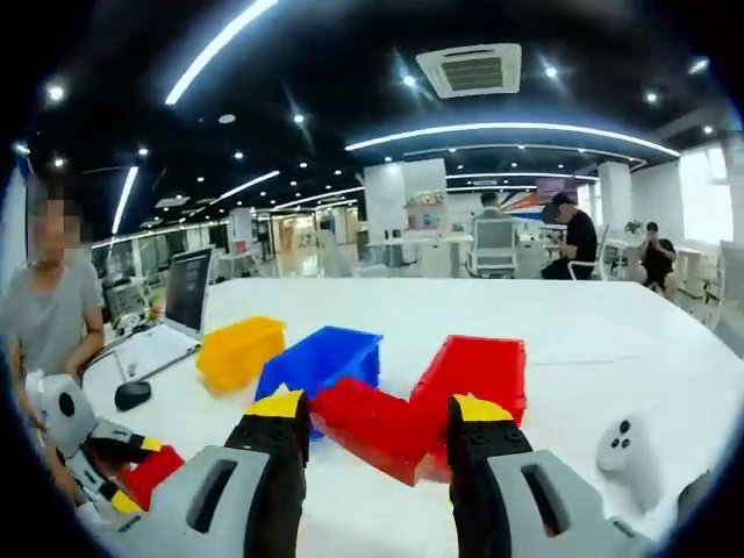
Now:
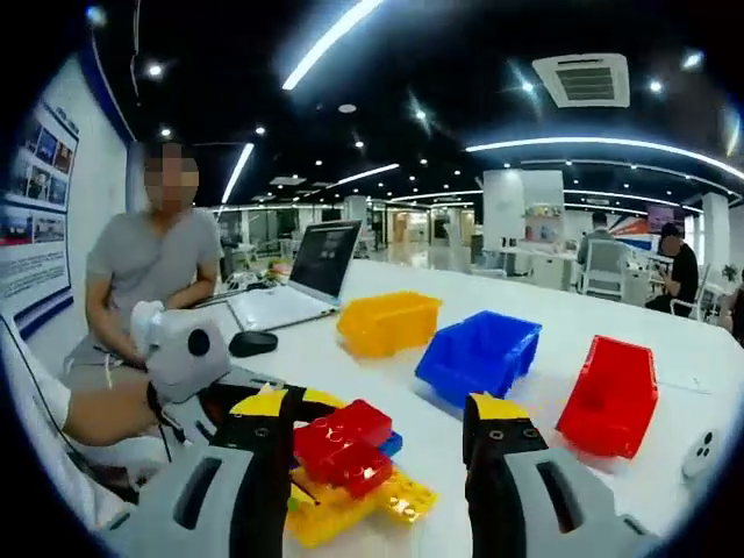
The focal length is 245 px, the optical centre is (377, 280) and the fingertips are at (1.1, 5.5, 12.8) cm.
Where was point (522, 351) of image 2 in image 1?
[358, 367]
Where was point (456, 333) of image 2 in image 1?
[291, 356]
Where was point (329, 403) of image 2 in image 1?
[156, 450]
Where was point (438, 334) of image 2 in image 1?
[271, 361]
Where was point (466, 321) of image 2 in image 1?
[303, 342]
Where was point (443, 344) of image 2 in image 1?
[276, 371]
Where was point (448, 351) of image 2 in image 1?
[282, 377]
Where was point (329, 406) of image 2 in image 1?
[155, 451]
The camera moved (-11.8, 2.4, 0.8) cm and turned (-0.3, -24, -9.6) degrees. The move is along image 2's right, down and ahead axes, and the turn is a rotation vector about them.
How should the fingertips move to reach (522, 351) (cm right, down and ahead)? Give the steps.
In image 1: (358, 367)
Lens distortion: too large to triangulate
Depth by eye ≈ 26.1 cm
Right of the camera ≈ 18.3 cm
Down from the camera ≈ 9.0 cm
From the fingertips = (right, down, depth) − fingertips = (18.3, 9.0, 26.1) − (1.1, 5.5, 12.8) = (17.2, 3.5, 13.3) cm
Between the fingers? no
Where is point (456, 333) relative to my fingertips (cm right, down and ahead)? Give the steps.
In image 1: (291, 356)
Lens distortion: too large to triangulate
Depth by eye ≈ 33.9 cm
Right of the camera ≈ 11.5 cm
Down from the camera ≈ 7.6 cm
From the fingertips = (right, down, depth) − fingertips = (11.5, 7.6, 33.9) − (1.1, 5.5, 12.8) = (10.4, 2.1, 21.1) cm
Between the fingers? no
